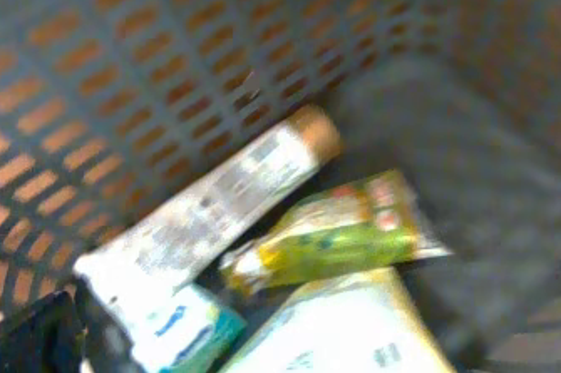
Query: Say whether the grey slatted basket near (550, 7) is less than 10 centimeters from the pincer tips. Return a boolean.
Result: False
